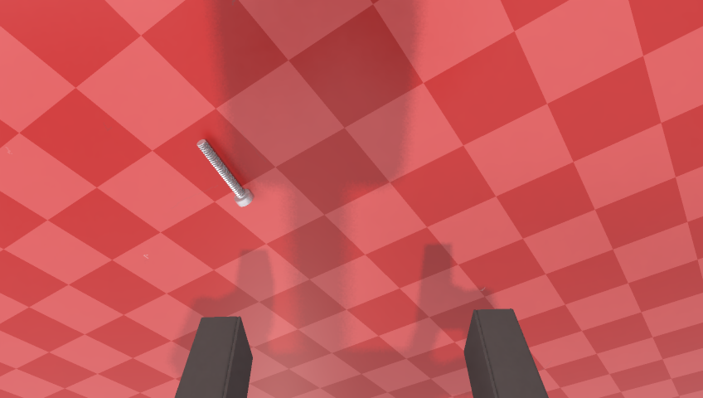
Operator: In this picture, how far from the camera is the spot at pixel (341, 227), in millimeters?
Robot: 175 mm.
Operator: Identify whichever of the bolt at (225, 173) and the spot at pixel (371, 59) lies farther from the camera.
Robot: The bolt at (225, 173).
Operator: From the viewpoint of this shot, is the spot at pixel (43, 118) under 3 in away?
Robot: No.
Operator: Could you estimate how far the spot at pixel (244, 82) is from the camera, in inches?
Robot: 5.3 in.
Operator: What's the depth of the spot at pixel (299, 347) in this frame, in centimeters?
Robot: 23.1 cm.
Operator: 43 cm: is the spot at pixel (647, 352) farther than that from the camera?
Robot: No.
